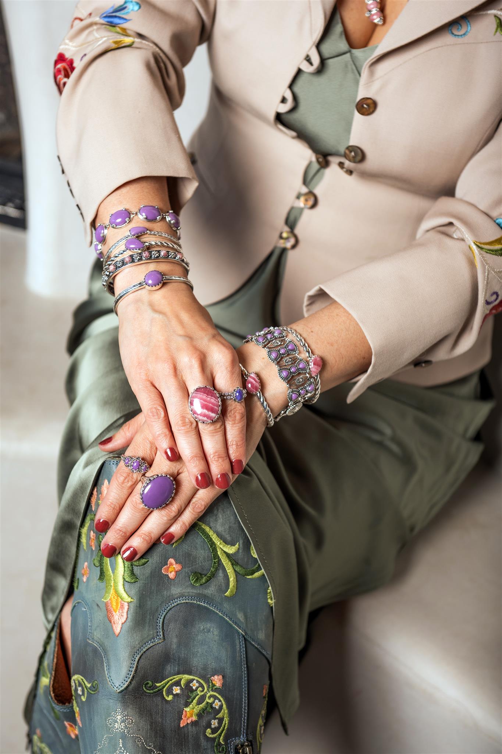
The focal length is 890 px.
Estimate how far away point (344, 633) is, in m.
0.887
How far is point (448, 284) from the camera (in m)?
0.736
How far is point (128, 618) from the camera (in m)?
0.647
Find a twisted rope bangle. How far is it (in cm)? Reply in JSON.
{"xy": [150, 284], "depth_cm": 68.8}
